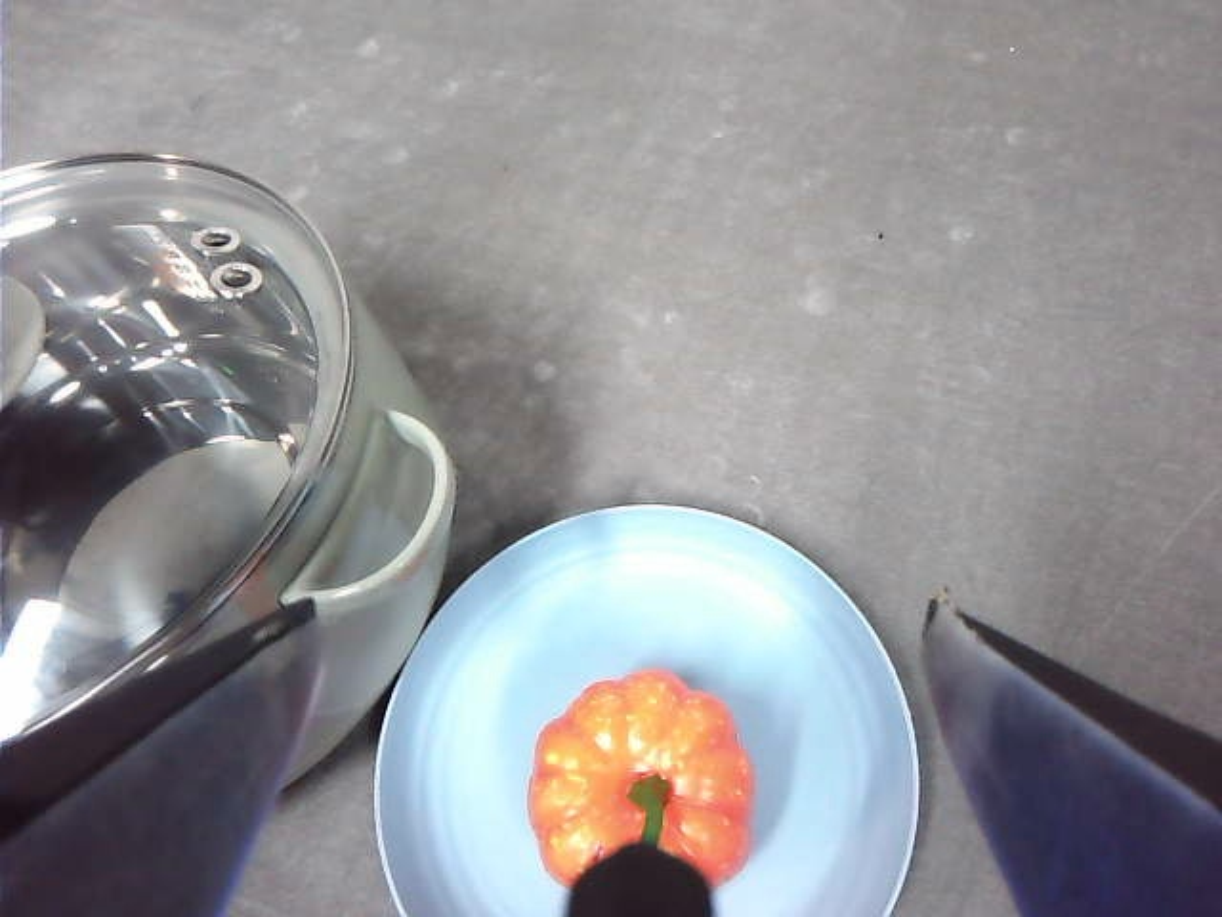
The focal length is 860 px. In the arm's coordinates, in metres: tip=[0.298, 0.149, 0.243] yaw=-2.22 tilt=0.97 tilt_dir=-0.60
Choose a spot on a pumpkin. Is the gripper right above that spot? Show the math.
Pumpkin: pixel (640, 767)
Where the gripper would land: (658, 836)
Offset right in the image ≈ -0.006 m
Offset up in the image ≈ 0.021 m
Image right, in the arm's axes = (cos(yaw), sin(yaw)) = (cos(-2.22), sin(-2.22)) = (-0.605, -0.797)
Image up, in the arm's axes = (-sin(yaw), cos(yaw)) = (0.797, -0.605)
Move = offset right * image right + offset up * image up = -0.006 * (-0.605, -0.797) + 0.021 * (0.797, -0.605) = (0.020, -0.008) m
Goal = tip + move = (0.298, 0.149) + (0.020, -0.008) = (0.318, 0.141) m
Distance to move = sqrt(0.020^2 + (-0.008)^2) = 0.022 m
Lined up (within 0.02 m)? 0.022 >= 0.02, so no
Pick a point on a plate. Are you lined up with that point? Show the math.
Plate: pixel (631, 575)
Where the gripper would land: (658, 836)
Offset right in the image ≈ -0.011 m
Offset up in the image ≈ 0.112 m
Image right, in the arm's axes = (cos(yaw), sin(yaw)) = (cos(-2.22), sin(-2.22)) = (-0.605, -0.797)
Image up, in the arm's axes = (-sin(yaw), cos(yaw)) = (0.797, -0.605)
Move = offset right * image right + offset up * image up = -0.011 * (-0.605, -0.797) + 0.112 * (0.797, -0.605) = (0.096, -0.059) m
Goal = tip + move = (0.298, 0.149) + (0.096, -0.059) = (0.394, 0.090) m
Distance to move = sqrt(0.096^2 + (-0.059)^2) = 0.113 m
Lined up (within 0.02 m)? 0.113 >= 0.02, so no
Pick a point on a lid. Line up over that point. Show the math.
Lid: pixel (134, 383)
Where the gripper would land: (658, 836)
Offset right in the image ≈ -0.229 m
Offset up in the image ≈ 0.186 m
Image right, in the arm's axes = (cos(yaw), sin(yaw)) = (cos(-2.22), sin(-2.22)) = (-0.605, -0.797)
Image up, in the arm's axes = (-sin(yaw), cos(yaw)) = (0.797, -0.605)
Move = offset right * image right + offset up * image up = -0.229 * (-0.605, -0.797) + 0.186 * (0.797, -0.605) = (0.287, 0.070) m
Goal = tip + move = (0.298, 0.149) + (0.287, 0.070) = (0.585, 0.219) m
Distance to move = sqrt(0.287^2 + 0.070^2) = 0.295 m
Lined up already (within 0.02 m)? 0.295 >= 0.02, so no
